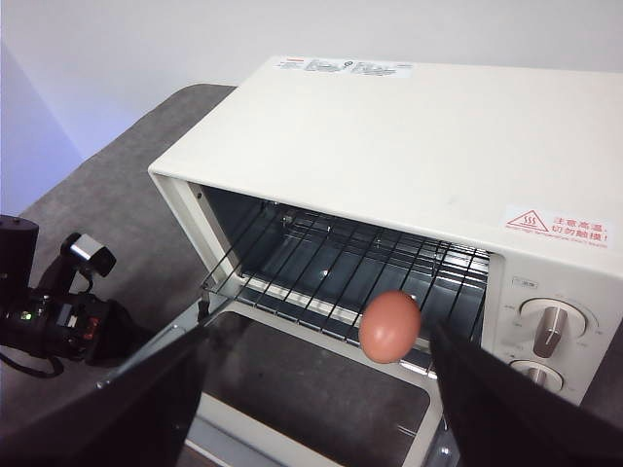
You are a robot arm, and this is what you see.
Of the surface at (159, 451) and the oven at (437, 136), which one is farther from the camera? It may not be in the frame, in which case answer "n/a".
The oven at (437, 136).
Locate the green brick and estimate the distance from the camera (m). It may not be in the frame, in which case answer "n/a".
n/a
